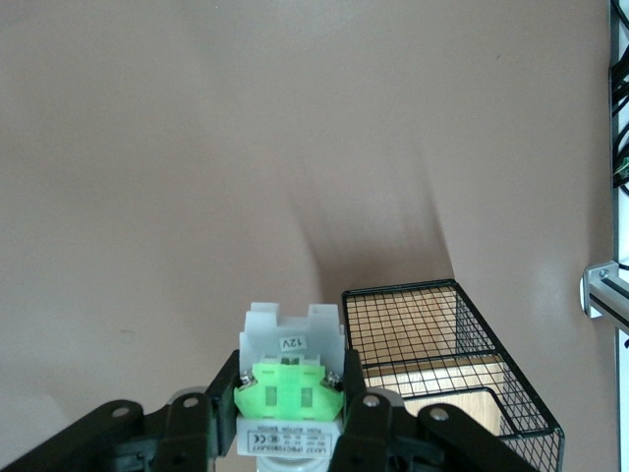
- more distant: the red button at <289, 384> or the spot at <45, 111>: the spot at <45, 111>
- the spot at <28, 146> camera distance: 458 mm
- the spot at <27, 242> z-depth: 504 mm
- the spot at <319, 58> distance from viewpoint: 424 mm
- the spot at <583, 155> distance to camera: 465 mm
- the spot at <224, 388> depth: 127 mm
